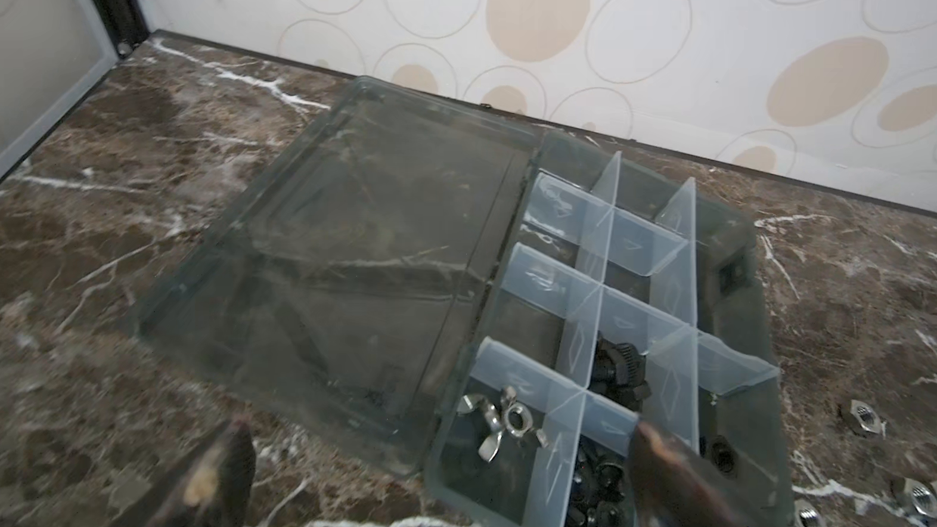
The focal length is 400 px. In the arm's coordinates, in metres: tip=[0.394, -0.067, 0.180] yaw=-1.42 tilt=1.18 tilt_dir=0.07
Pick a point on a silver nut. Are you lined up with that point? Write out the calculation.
Silver nut: pixel (806, 517)
Going straight down, the gripper lands at: (375, 518)
Gap right in the picture ≈ 0.280 m
Gap up in the picture ≈ 0.004 m
Picture right, in the arm's axes = (cos(yaw), sin(yaw)) = (cos(-1.42), sin(-1.42)) = (0.150, -0.989)
Picture up, in the arm's axes = (-sin(yaw), cos(yaw)) = (0.989, 0.150)
Move = gap right * picture right + gap up * picture up = 0.280 * (0.150, -0.989) + 0.004 * (0.989, 0.150) = (0.046, -0.276) m
New position = tip + move = (0.394, -0.067) + (0.046, -0.276) = (0.440, -0.343) m
Distance to move = sqrt(0.046^2 + (-0.276)^2) = 0.280 m
Lined up (within 0.02 m)? 0.280 >= 0.02, so no
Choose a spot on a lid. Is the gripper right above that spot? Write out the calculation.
Lid: pixel (321, 303)
Going straight down, the gripper lands at: (375, 518)
Gap right in the picture ≈ -0.051 m
Gap up in the picture ≈ 0.117 m
Picture right, in the arm's axes = (cos(yaw), sin(yaw)) = (cos(-1.42), sin(-1.42)) = (0.150, -0.989)
Picture up, in the arm's axes = (-sin(yaw), cos(yaw)) = (0.989, 0.150)
Move = gap right * picture right + gap up * picture up = -0.051 * (0.150, -0.989) + 0.117 * (0.989, 0.150) = (0.108, 0.068) m
New position = tip + move = (0.394, -0.067) + (0.108, 0.068) = (0.502, 0.001) m
Distance to move = sqrt(0.108^2 + 0.068^2) = 0.128 m
Lined up (within 0.02 m)? 0.128 >= 0.02, so no
